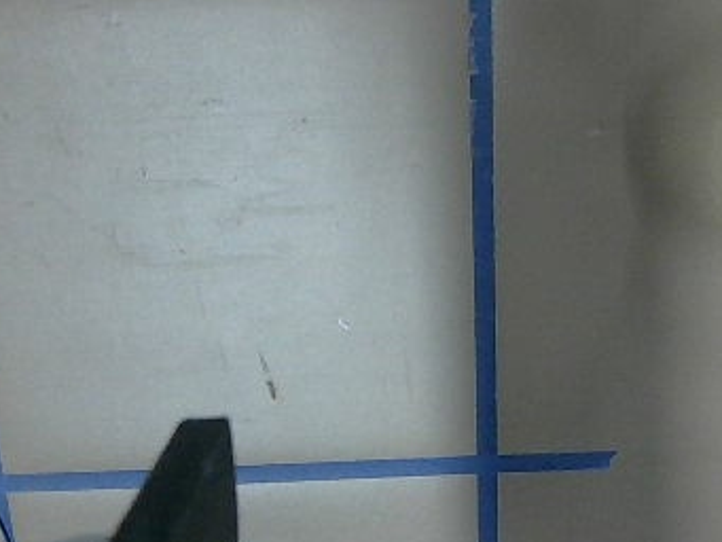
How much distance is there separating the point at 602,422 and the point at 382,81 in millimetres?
195

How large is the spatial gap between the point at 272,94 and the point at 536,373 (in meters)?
0.18

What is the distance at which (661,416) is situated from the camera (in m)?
0.47

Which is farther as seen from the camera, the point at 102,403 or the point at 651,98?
the point at 102,403

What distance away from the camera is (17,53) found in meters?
0.43

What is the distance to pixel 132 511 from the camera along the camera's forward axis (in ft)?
0.40

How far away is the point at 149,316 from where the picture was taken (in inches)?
18.44

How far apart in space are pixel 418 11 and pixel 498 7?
34mm

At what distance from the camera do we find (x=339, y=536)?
504 millimetres

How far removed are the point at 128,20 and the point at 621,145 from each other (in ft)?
0.71

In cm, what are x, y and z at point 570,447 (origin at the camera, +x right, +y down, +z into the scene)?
(10.2, 8.6, 48.0)

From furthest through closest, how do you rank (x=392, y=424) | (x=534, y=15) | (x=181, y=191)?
(x=392, y=424)
(x=181, y=191)
(x=534, y=15)

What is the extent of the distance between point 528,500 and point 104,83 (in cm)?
27.9

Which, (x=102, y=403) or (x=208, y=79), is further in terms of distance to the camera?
(x=102, y=403)

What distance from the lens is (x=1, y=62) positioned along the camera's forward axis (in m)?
0.43

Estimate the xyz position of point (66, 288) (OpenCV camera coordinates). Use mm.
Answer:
(-132, 8, 466)

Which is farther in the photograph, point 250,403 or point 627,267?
point 250,403

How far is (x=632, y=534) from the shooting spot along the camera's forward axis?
0.49 meters

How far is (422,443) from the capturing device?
0.48 metres

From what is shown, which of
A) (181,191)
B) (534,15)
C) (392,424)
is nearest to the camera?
(534,15)

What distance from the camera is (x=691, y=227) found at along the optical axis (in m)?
0.44

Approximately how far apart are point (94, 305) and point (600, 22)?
26.0cm

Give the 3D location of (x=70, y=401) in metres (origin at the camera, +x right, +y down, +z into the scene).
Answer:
(-0.135, 0.060, 0.486)
